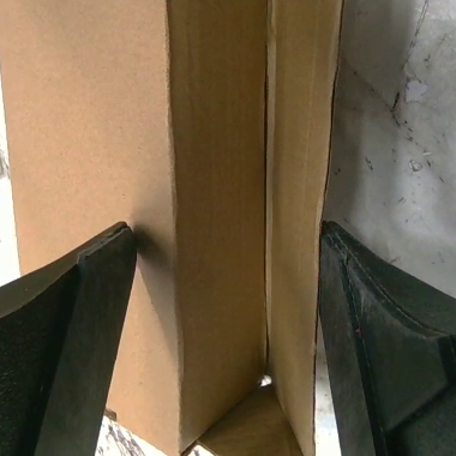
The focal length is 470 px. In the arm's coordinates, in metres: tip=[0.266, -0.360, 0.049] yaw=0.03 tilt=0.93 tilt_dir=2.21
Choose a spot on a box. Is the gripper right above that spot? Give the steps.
Box: pixel (168, 11)
Going straight down, the gripper lands at: (224, 232)
Offset right in the picture ≈ -0.002 m
Offset up in the picture ≈ 0.065 m
Picture right, in the arm's axes = (cos(yaw), sin(yaw)) = (cos(0.03), sin(0.03)) = (1.000, 0.030)
Picture up, in the arm's axes = (-sin(yaw), cos(yaw)) = (-0.030, 1.000)
Move = offset right × picture right + offset up × picture up = -0.002 × (1.000, 0.030) + 0.065 × (-0.030, 1.000) = (-0.004, 0.065) m
New position = tip + move = (0.266, -0.360) + (-0.004, 0.065) = (0.262, -0.295) m
Length of the move = √((-0.004)² + 0.065²) = 0.065 m
Lined up (within 0.02 m)? 0.065 ≥ 0.02, so no
